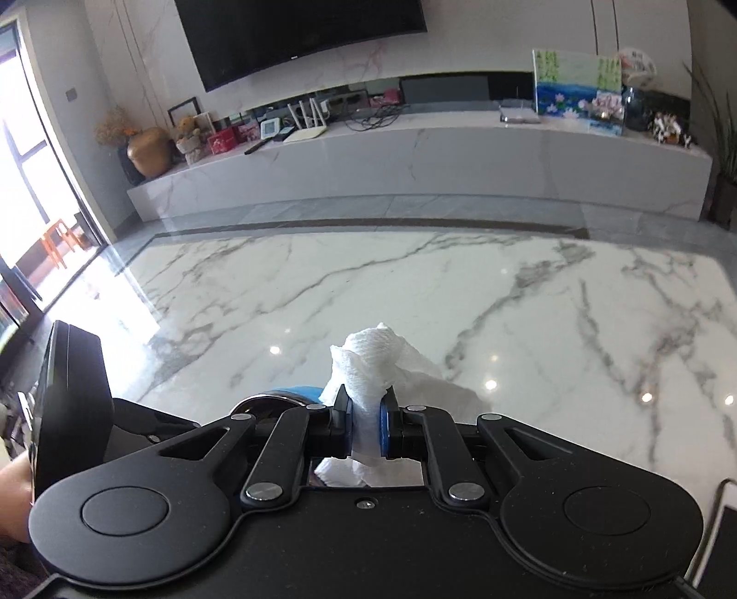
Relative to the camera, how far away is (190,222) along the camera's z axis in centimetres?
186.9

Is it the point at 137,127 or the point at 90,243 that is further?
the point at 90,243

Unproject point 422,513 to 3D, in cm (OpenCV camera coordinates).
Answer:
(1.0, 3.5, 5.2)

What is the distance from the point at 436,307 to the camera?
0.377m

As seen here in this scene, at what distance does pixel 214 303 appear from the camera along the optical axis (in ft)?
1.566

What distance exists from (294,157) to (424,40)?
798mm

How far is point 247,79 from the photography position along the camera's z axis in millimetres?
1439

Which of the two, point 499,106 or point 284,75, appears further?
point 284,75

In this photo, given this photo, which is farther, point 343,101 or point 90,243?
point 90,243

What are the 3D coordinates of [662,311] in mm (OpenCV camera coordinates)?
(341, 1, 288)

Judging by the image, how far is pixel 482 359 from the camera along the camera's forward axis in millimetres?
315

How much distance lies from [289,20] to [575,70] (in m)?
1.225

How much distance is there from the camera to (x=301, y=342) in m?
0.384

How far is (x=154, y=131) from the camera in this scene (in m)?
1.713

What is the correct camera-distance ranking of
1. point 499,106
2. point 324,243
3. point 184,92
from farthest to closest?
point 184,92 → point 499,106 → point 324,243

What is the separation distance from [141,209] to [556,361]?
2.726 m

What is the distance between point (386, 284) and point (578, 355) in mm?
239

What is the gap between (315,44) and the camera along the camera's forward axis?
1156mm

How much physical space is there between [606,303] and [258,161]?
1617mm

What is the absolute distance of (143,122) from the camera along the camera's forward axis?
69.85 inches

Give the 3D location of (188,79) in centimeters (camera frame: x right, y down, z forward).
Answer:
(-104.9, -135.7, 148.8)

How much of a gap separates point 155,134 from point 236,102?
0.672 m

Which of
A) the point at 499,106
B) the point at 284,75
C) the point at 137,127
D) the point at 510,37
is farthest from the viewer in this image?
the point at 137,127
